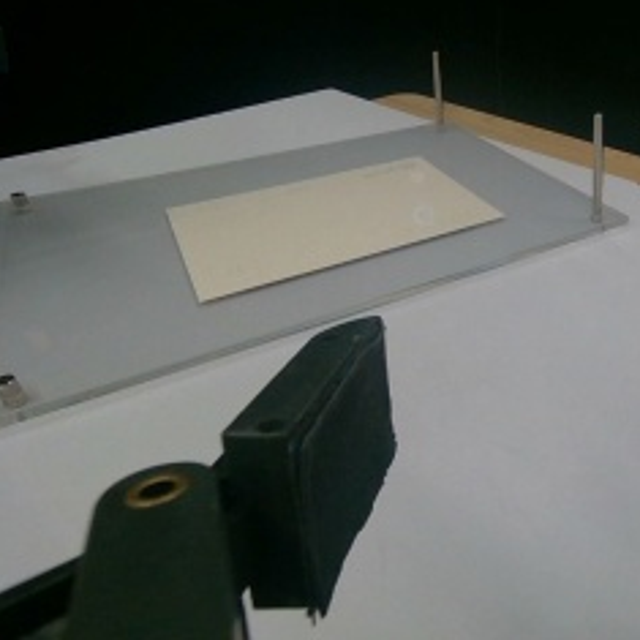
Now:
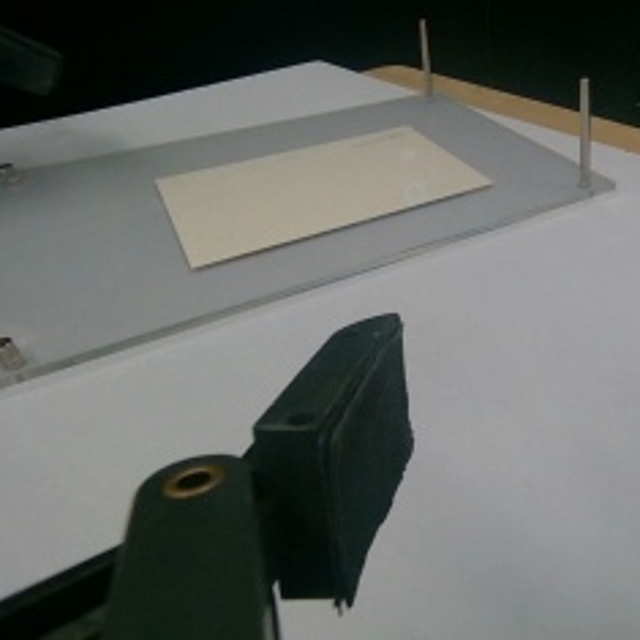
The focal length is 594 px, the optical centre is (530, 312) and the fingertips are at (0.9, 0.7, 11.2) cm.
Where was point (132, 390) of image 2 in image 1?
[135, 431]
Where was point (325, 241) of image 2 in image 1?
[336, 274]
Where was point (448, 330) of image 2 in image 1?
[457, 367]
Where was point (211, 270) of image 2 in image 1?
[219, 304]
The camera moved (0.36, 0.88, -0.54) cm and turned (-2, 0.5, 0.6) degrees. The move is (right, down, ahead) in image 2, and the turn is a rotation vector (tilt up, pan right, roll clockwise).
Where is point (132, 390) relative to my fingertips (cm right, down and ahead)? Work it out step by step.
Match in image 1: (135, 431)
Lens distortion: small
Corrected for the turn = (135, 431) rotated by (2, -0.5, -0.6) degrees = (131, 414)
Parallax in y = 414 − 390 = 24 px
Pixels from centre = 414 − 312 = 102 px
Depth = (focal length × move down − pixels from centre × move ahead) / parallax = (594 × 0.88 − 102 × (-0.54)) / 24 = (522.72 − (-55.08)) / 24 = 577.8 / 24 = 24.1 cm
Right of the camera ≈ -16.3 cm
Down from the camera ≈ 3.2 cm
Offset = (right, down, depth) − fingertips = (-16.3, 3.2, 24.1) − (0.9, 0.7, 11.2) = (-17.2, 2.5, 12.9) cm
Between the fingers? no
